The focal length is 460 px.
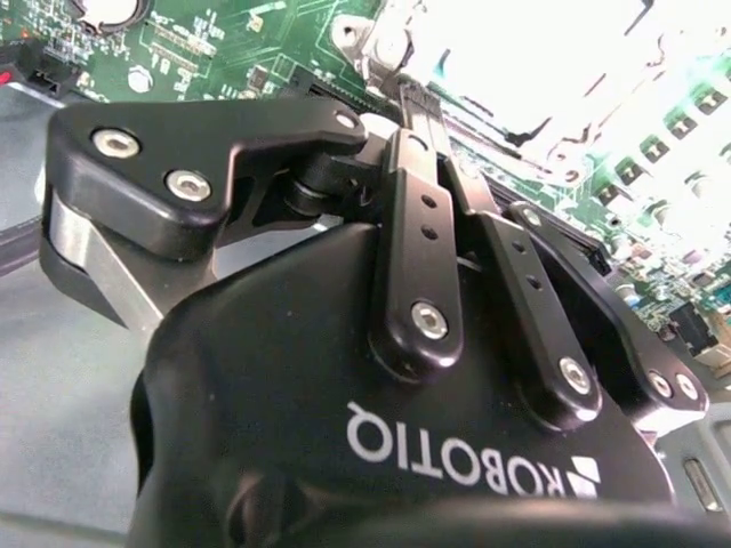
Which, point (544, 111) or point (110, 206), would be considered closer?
point (110, 206)

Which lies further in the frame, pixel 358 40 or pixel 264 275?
pixel 358 40

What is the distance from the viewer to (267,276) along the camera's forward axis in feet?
0.220

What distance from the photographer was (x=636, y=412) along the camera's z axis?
0.261 ft

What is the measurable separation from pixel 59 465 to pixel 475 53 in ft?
0.471

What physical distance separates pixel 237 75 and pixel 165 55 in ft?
0.075

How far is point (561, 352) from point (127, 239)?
70 mm

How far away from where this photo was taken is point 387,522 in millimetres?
46

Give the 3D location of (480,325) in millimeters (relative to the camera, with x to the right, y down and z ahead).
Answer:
(20, 9, 78)

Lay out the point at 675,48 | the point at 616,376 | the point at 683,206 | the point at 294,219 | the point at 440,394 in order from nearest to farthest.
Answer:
the point at 440,394, the point at 616,376, the point at 294,219, the point at 675,48, the point at 683,206

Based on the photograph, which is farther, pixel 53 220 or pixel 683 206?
pixel 683 206

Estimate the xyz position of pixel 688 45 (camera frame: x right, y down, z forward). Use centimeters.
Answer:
(9.6, -6.8, 13.4)

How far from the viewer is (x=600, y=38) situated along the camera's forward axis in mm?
129

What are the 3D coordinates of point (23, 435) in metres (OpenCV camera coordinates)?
(-0.065, 0.031, 0.085)

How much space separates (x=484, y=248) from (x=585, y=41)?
8.1cm

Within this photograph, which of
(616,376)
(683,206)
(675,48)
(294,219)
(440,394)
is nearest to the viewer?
(440,394)

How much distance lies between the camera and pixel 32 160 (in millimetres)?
129

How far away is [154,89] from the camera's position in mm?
149

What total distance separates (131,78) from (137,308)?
0.370ft

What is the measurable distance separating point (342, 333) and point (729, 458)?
181mm

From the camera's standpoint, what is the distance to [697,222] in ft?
0.585

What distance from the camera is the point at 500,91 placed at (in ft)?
0.459

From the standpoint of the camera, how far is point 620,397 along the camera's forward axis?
0.082 meters
